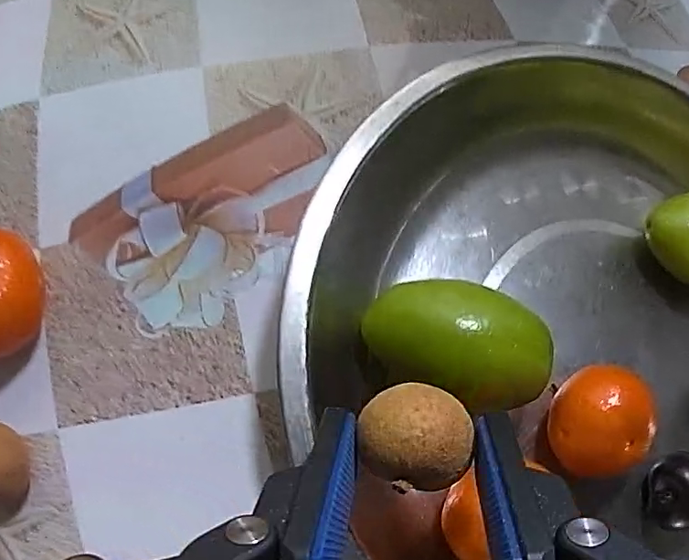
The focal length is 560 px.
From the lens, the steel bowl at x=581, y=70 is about 7.5in away.
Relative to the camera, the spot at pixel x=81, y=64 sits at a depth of 7.7in.
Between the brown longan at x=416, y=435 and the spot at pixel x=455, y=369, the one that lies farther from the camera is the spot at pixel x=455, y=369.
